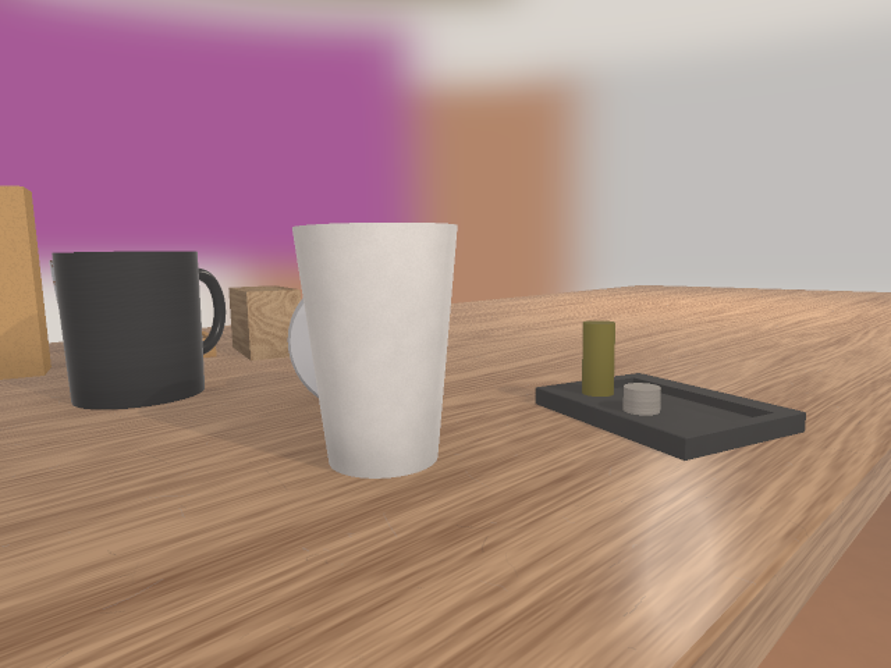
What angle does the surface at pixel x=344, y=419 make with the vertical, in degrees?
6 degrees
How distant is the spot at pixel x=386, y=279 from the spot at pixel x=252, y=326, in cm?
36 cm
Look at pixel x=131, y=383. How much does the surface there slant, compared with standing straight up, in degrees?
1 degree
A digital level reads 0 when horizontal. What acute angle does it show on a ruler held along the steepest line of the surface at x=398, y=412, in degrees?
84 degrees
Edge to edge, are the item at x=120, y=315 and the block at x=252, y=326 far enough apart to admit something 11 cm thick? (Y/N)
N
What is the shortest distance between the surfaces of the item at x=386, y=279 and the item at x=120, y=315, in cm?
16 cm
